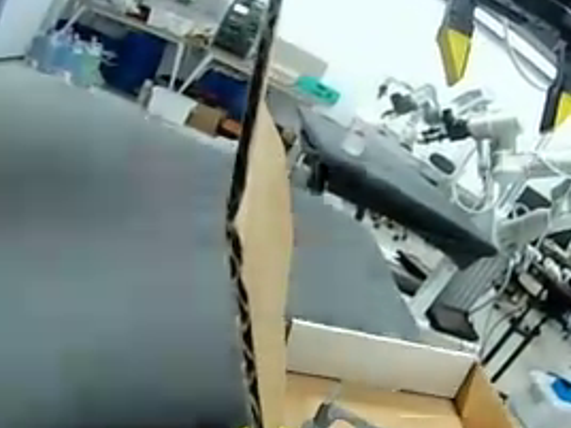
Compute the depth of the spot at (408, 211) in camera coordinates.
approx. 137 cm

Compute the norm of the vector from the spot at (356, 245) to the spot at (531, 214).
approx. 148 cm

Which of the two, the spot at (531, 214) or the spot at (62, 201), is further from the camera?
the spot at (531, 214)

Determine the additional camera distance of the spot at (356, 245) over the spot at (50, 390).
approx. 44 cm

